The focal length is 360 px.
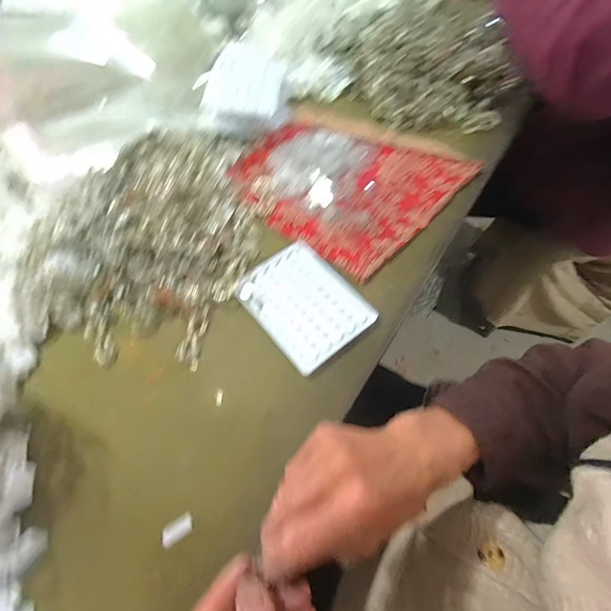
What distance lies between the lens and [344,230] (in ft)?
1.394

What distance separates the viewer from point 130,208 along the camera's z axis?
375 millimetres

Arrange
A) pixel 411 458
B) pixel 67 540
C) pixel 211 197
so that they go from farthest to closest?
pixel 211 197 → pixel 67 540 → pixel 411 458

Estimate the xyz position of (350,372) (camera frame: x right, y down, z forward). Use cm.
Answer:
(4.4, 6.5, 34.9)

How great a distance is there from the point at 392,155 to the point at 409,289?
0.662 m

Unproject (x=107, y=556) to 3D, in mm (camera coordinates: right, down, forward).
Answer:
(-154, 195, 282)

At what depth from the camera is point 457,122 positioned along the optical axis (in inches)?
20.68

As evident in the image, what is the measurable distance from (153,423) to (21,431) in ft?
0.353

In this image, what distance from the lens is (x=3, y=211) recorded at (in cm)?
40.6

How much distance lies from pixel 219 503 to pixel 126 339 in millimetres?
183

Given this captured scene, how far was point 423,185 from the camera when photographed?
1.492 ft

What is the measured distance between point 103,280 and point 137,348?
91mm

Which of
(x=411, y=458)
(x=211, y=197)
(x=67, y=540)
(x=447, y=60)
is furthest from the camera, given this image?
(x=447, y=60)

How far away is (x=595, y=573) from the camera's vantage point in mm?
205

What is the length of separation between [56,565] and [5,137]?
0.446 metres

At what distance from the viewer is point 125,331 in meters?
0.368

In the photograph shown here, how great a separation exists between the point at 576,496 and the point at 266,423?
23.3 centimetres

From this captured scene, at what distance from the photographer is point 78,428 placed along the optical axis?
0.326m

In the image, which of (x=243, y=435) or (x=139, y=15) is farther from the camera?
(x=139, y=15)

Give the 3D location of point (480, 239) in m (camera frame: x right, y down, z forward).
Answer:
(0.535, -0.200, 1.108)

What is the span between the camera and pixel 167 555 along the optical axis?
279 mm

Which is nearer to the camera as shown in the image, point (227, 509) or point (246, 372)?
point (227, 509)
